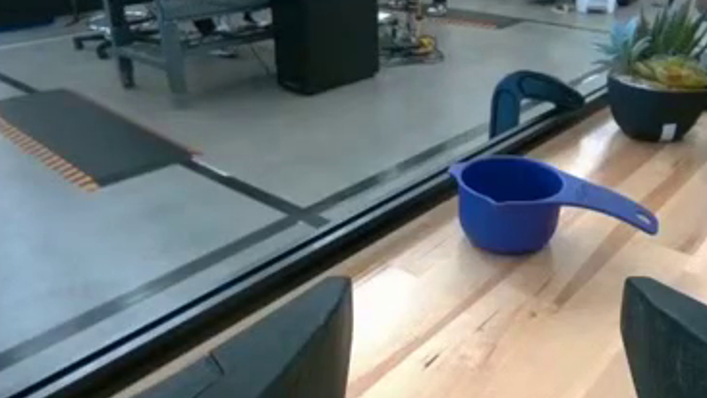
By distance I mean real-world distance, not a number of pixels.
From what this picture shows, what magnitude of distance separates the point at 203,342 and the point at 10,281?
2.005 m

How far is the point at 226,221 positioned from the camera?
239.7cm

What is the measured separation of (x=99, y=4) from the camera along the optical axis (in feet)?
17.014

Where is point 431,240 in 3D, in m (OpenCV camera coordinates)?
(0.057, 0.030, 0.447)

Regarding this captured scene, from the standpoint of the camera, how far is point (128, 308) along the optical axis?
1.937m

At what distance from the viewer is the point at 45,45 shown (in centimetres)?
498.1

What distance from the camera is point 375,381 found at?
12.75 inches

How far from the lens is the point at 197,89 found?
390.2 cm

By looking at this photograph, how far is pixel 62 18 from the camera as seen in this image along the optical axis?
5.397m

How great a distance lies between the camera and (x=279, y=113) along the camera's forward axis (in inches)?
138.46

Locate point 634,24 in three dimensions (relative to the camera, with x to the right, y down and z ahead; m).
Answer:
(0.285, -0.178, 0.601)

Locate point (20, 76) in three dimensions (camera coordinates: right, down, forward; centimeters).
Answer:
(-208.7, -77.9, 426.7)

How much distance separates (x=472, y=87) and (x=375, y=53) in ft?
2.148

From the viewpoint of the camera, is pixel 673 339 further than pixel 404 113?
No

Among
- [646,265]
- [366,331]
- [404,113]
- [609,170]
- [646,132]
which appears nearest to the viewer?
[366,331]

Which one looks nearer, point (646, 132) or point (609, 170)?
point (609, 170)

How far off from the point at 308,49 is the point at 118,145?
1155 millimetres

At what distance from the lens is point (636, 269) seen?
39.8 cm

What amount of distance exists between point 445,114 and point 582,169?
2.931 metres

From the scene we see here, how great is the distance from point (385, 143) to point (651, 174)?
8.369ft

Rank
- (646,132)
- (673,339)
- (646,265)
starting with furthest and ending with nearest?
(646,132) → (646,265) → (673,339)

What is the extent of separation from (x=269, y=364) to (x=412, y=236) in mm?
385

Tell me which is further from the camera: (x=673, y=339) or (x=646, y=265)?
(x=646, y=265)
